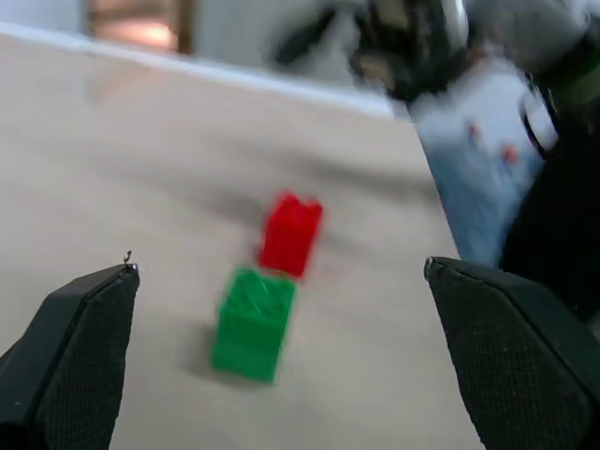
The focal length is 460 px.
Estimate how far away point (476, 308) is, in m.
0.083
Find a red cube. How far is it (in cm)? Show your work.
Pixel: (291, 234)
Opposite edges: (264, 225), (314, 242)
Apparent size = √((314 - 264)² + (242 - 225)²) = 53 px
Actual size ≈ 3.1 cm
Depth = focal length × actual size / apparent size = 460 × 3.1 / 53 = 26.9 cm
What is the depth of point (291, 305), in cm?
20.4
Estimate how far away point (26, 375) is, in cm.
6.3
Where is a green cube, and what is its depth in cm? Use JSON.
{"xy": [255, 325], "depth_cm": 20.0}
